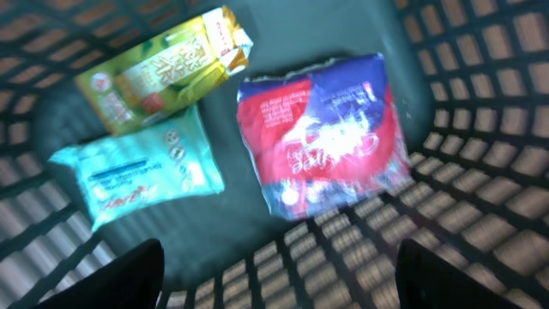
> Which way should the teal packet seen at <141, 168> slide to reach the farther side edge of the photo, left or right?
right
> Poking the teal packet seen at <141, 168> so it moves away from the image's vertical centre line: left or right side?
right
> Looking through the wrist camera, on which side of the gripper would you not find the green packet seen at <159, 77>: right or left?
right
> Would the NumPy slice img[:, :img.shape[1] // 2] include the green packet seen at <159, 77>?
yes
